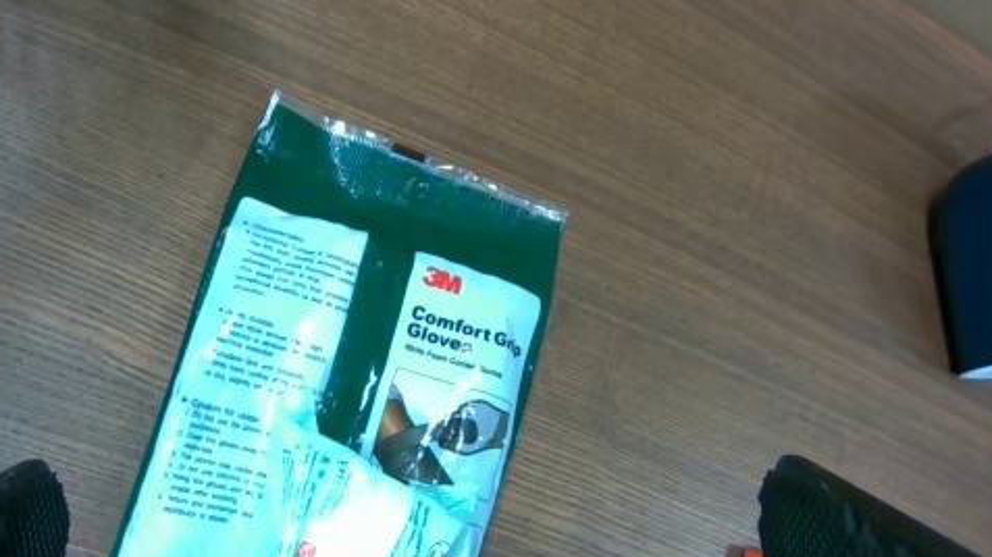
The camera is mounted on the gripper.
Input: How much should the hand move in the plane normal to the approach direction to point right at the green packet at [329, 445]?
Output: Left by 0.034 m, down by 0.093 m
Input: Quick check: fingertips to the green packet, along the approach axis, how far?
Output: 0.116 m
